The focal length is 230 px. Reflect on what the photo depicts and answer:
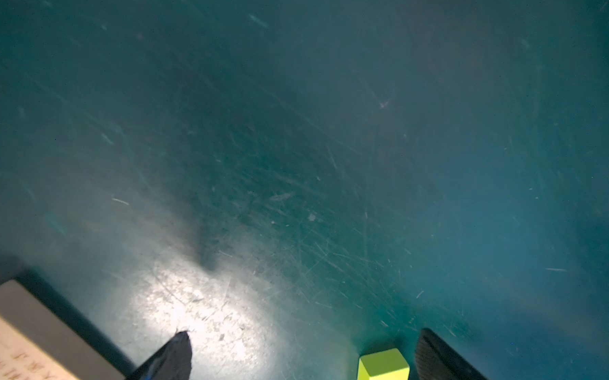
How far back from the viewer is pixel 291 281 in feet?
0.418

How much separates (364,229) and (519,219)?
116mm

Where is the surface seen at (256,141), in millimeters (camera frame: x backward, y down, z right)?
(-104, -20, -22)

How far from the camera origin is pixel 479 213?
0.476 ft

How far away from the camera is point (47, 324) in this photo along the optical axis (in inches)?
3.96

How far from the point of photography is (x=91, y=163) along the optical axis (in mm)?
93

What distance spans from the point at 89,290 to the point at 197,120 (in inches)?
3.53

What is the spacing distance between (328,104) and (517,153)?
0.124 m

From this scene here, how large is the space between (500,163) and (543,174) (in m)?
0.039

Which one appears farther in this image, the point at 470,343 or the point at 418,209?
the point at 470,343

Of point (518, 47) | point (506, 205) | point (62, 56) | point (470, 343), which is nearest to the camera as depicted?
point (62, 56)

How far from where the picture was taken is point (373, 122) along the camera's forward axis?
0.114m

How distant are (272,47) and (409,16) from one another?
6.5 cm

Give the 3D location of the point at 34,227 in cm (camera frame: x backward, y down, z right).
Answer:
(-9.4, 1.4, -11.1)

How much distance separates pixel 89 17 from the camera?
3.21 inches

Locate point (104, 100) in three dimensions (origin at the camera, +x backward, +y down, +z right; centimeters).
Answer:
(-8.9, -3.2, -7.7)

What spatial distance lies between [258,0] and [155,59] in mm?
46

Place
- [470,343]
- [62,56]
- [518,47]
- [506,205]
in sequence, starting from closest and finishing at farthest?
[62,56] → [518,47] → [506,205] → [470,343]

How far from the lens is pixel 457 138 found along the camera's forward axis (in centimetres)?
12.7

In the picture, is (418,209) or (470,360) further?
(470,360)

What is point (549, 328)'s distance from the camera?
19.9 centimetres

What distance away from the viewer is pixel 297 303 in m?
0.132
